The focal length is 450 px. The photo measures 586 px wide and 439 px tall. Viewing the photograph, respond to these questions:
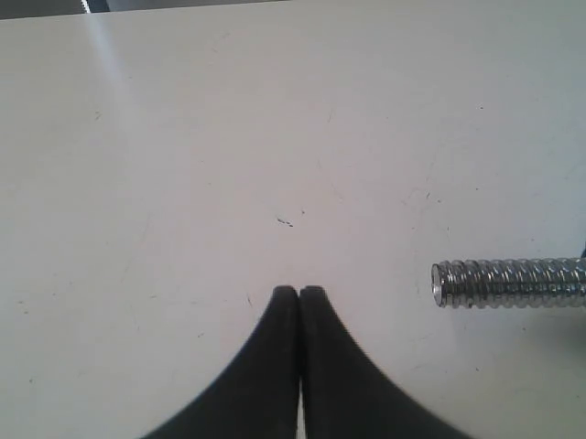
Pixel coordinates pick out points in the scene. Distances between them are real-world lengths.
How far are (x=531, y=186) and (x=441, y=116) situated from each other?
109mm

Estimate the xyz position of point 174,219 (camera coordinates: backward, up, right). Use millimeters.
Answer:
(-318, -15, -82)

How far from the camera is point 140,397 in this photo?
22.0 cm

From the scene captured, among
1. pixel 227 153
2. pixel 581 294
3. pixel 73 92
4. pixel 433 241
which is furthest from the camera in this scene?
pixel 73 92

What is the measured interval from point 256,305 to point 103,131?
0.258 meters

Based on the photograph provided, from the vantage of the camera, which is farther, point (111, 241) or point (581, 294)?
point (111, 241)

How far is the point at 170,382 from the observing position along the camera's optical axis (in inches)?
8.83

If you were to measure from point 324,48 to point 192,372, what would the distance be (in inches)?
16.40

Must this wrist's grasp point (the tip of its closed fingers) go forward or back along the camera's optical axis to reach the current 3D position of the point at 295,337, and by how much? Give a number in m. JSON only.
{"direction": "back", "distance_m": 0.030}

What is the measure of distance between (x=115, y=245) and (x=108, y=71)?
306 mm

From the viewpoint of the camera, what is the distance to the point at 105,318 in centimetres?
25.7

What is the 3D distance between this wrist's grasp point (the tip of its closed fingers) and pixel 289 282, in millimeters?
149

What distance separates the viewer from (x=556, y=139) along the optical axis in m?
0.363

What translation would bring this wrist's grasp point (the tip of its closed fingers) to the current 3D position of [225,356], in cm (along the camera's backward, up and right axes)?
(-11.4, -4.9, -3.6)

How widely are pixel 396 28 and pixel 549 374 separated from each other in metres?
0.457

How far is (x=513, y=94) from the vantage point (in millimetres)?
422

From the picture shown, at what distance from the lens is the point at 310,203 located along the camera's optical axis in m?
0.322

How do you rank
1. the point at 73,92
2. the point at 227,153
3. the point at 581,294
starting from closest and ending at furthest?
1. the point at 581,294
2. the point at 227,153
3. the point at 73,92

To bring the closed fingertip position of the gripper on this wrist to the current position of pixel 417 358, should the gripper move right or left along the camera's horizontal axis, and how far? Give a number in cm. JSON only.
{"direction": "right", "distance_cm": 6.1}

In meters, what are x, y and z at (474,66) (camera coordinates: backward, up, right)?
(-0.471, 0.138, 0.190)

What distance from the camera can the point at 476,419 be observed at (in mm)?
201

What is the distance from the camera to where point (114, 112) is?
1.475 ft

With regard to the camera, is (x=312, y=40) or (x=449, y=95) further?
(x=312, y=40)

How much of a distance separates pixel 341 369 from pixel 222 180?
0.928 feet

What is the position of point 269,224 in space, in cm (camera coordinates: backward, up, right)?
(-30.8, -1.7, -1.5)

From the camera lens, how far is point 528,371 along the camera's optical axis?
216 millimetres
